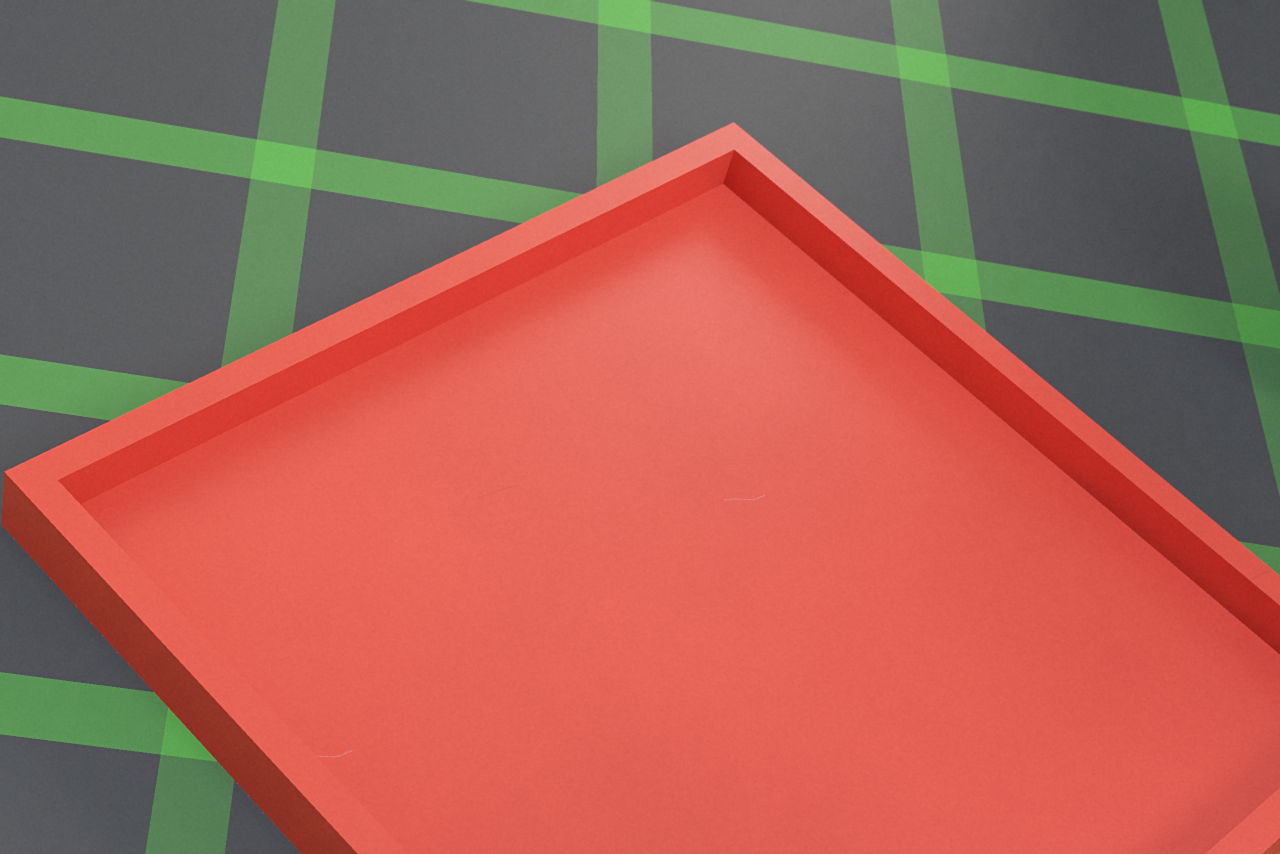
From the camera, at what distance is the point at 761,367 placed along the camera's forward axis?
366mm

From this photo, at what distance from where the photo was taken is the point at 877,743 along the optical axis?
32.2 cm

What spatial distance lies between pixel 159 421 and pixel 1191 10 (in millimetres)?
229

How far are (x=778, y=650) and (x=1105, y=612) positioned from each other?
0.165 ft

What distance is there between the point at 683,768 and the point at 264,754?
2.13 inches

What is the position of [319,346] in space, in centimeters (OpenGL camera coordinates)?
(-4.4, 1.1, -33.8)

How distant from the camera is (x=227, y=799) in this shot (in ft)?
0.978

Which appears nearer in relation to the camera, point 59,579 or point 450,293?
point 59,579

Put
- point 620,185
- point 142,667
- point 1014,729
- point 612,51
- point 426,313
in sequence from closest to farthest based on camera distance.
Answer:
point 142,667 → point 1014,729 → point 426,313 → point 620,185 → point 612,51

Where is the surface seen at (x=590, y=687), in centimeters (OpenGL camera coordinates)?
(-0.6, -3.3, -31.8)

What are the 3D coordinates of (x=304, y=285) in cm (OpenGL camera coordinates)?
(-4.9, 2.1, -36.0)

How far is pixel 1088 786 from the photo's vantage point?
32.5 centimetres

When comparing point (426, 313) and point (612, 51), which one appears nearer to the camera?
point (426, 313)

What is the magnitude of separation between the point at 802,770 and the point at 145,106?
0.147 m

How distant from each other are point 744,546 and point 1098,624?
5.1 centimetres

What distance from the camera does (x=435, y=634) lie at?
0.318 metres

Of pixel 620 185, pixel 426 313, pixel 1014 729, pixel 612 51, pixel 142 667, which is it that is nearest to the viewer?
pixel 142 667

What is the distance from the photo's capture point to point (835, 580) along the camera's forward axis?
0.340 m

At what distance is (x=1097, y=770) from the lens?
328mm

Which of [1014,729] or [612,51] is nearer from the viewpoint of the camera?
[1014,729]

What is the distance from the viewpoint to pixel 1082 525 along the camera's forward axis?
35.8 cm

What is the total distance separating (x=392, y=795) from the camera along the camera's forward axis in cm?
30.0

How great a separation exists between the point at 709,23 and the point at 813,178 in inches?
1.57
